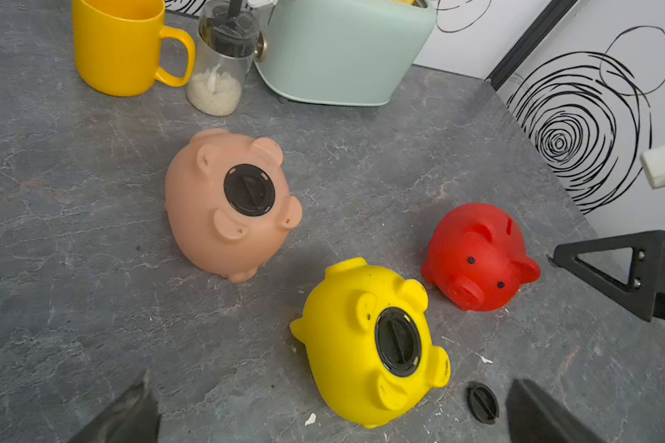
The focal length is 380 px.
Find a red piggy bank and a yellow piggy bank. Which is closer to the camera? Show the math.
Red piggy bank: pixel (479, 266), depth ≈ 39.2 cm
Yellow piggy bank: pixel (377, 361), depth ≈ 26.9 cm
Depths: 26.9 < 39.2
Closer: yellow piggy bank
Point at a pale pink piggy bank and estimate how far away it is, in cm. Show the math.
Location: (233, 210)
Endpoints: (182, 251), (279, 147)
Size in pixels = √((279 - 182)² + (251 - 147)²) = 142 px
Physical size ≈ 11.1 cm
Distance = focal length · physical size / size in pixels = 380 · 11.1 / 142 = 29.7 cm
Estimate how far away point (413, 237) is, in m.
0.495
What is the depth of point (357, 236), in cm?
45.5
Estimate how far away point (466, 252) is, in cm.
39.9
